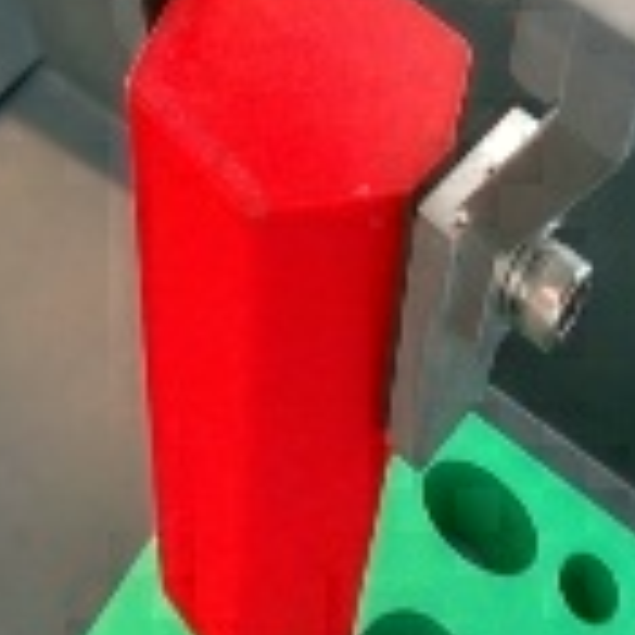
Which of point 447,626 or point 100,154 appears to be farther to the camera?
point 100,154

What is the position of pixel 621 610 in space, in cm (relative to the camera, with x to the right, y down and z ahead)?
(13.4, 9.7, 37.1)

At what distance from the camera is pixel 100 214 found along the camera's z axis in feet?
1.686

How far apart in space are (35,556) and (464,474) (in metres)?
0.211

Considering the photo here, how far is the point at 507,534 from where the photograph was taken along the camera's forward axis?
1.329 feet

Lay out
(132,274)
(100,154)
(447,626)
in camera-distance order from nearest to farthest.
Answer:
(447,626) → (132,274) → (100,154)

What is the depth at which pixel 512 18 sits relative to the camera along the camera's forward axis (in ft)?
1.374

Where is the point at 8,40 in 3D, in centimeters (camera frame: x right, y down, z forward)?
(-20.2, -13.5, 55.7)

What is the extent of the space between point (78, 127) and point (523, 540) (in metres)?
0.338

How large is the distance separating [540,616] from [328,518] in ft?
0.774

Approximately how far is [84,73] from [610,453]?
0.370 metres

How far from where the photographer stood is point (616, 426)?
46.2cm

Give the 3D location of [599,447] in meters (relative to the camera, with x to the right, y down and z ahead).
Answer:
(0.155, 0.055, 0.472)

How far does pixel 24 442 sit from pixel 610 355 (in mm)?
307

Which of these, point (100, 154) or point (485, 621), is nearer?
point (485, 621)

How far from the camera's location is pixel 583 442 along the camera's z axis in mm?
476

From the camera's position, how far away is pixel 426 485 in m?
0.407

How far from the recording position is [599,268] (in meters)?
0.435

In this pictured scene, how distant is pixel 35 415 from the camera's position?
441 mm

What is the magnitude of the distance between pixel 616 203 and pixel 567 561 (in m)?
0.132

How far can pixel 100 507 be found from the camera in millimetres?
419

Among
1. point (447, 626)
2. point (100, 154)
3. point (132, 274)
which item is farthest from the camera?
point (100, 154)
